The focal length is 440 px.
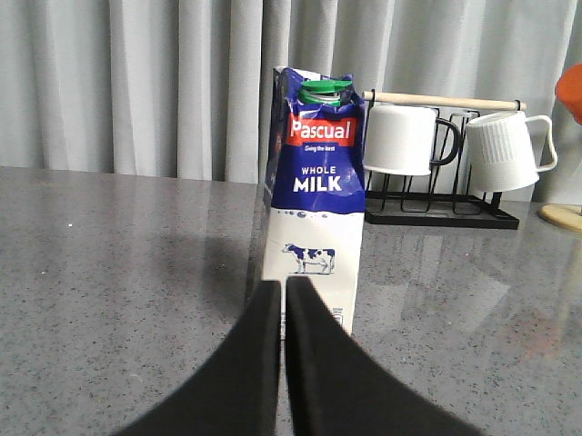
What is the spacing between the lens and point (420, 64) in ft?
2.50

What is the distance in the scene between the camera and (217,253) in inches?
18.97

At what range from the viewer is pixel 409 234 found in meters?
0.60

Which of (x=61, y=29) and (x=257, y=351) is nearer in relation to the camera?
(x=257, y=351)

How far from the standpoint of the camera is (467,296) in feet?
1.43

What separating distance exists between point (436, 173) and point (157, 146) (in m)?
0.48

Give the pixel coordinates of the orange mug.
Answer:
[571, 91]

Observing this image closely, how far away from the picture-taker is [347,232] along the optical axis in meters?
0.31

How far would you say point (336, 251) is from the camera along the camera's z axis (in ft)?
1.04

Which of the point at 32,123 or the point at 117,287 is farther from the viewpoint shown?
the point at 32,123

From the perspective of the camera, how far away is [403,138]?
57.6 centimetres

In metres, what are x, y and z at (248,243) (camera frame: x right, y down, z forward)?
(-0.050, 0.054, 0.518)

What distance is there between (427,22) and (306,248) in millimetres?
580

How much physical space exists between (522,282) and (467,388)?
0.713 feet

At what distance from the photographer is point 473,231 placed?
0.63 meters

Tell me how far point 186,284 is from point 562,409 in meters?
0.30

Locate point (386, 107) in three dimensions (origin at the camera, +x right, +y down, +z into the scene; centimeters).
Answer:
(12.4, -11.8, 58.6)

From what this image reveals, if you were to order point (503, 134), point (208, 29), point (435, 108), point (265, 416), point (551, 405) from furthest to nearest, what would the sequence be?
point (208, 29)
point (435, 108)
point (503, 134)
point (551, 405)
point (265, 416)
